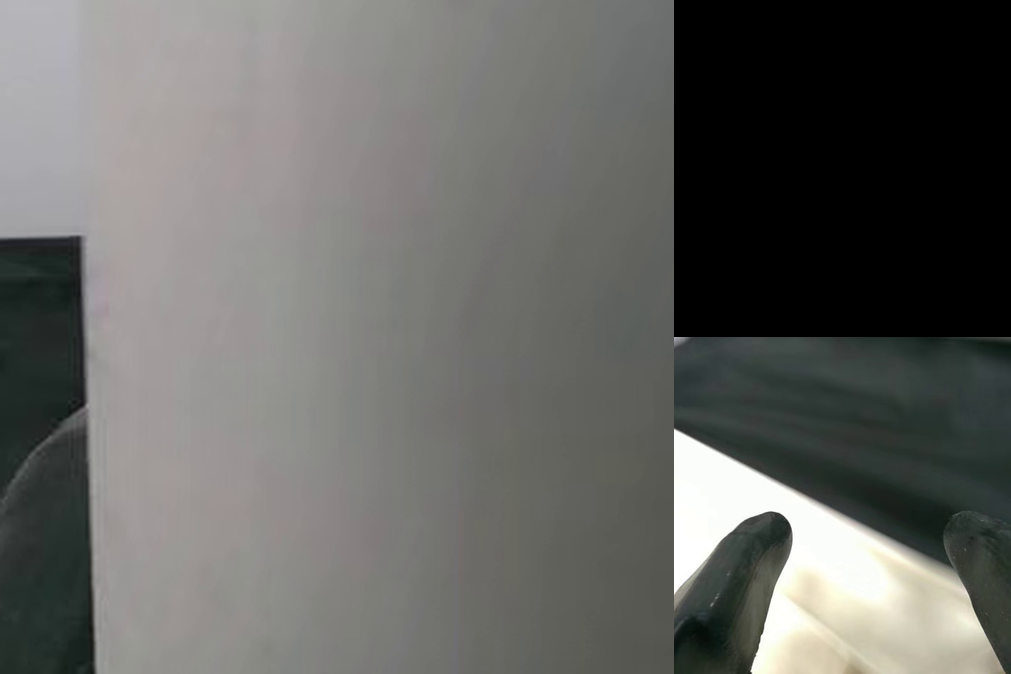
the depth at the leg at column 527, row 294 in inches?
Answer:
1.9 in
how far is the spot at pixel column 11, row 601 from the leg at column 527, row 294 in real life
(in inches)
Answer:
1.4 in
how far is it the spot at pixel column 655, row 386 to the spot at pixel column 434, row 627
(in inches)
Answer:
0.7 in
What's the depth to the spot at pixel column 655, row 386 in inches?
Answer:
2.0 in
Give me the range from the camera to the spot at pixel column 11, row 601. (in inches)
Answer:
2.4 in
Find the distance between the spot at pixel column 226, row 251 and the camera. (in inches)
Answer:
2.0 in
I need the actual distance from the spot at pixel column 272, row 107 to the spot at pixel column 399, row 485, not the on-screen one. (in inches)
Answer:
0.8 in
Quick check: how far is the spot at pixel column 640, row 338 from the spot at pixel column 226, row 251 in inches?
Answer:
0.8 in
